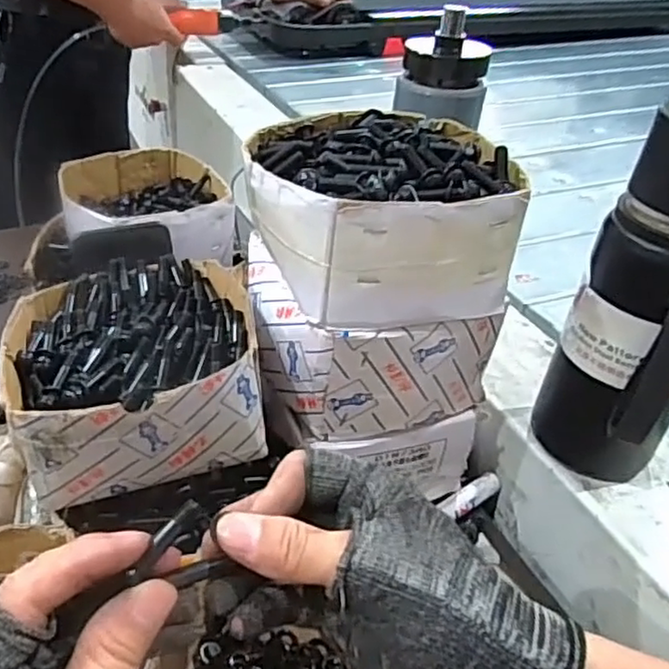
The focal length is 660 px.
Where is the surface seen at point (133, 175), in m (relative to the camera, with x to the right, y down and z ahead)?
(-0.214, -0.170, 0.668)

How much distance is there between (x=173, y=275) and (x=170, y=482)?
0.484 ft

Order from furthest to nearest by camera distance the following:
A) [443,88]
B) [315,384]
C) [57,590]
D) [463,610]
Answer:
[443,88] > [315,384] > [463,610] > [57,590]

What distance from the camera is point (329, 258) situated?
1.177 ft

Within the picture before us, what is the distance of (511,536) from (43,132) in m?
1.130

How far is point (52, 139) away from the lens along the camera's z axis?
123.6 cm

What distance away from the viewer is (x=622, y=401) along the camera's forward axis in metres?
0.411

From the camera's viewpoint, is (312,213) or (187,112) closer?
(312,213)

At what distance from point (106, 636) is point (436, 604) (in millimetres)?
120

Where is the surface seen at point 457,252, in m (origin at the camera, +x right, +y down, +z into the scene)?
(0.067, -0.046, 0.373)

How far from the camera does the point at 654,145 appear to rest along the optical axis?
0.360 m

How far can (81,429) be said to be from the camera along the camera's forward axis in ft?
1.088

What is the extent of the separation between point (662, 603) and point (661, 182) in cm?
23.5

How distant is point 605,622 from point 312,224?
0.317 metres

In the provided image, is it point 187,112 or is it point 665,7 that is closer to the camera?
point 187,112

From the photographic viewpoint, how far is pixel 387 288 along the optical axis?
0.370 metres

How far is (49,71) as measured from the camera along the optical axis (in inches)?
46.06

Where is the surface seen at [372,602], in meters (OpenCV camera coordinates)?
(0.013, 0.099, 0.254)

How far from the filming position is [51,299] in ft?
1.427

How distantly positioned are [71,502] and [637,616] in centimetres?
34.2

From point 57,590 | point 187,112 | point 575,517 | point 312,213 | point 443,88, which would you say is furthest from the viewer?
point 187,112

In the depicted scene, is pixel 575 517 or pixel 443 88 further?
pixel 443 88

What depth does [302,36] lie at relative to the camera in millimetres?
1265
